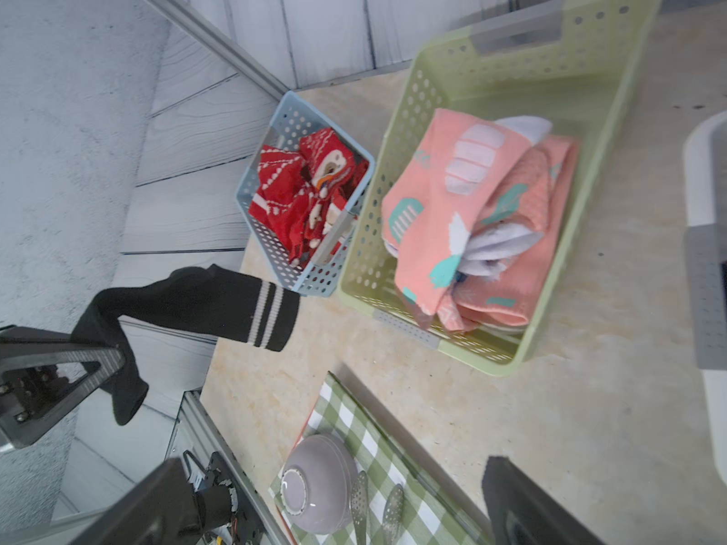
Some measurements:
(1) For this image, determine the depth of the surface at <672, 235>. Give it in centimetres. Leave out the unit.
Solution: 27.1
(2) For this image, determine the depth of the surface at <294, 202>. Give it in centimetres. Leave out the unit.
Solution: 47.5
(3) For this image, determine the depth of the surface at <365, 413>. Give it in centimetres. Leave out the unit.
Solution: 38.4
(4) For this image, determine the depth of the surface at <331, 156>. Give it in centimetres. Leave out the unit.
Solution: 45.5
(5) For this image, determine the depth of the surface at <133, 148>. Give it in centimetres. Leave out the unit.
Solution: 54.4
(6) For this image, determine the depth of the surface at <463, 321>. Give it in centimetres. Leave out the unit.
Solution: 30.8
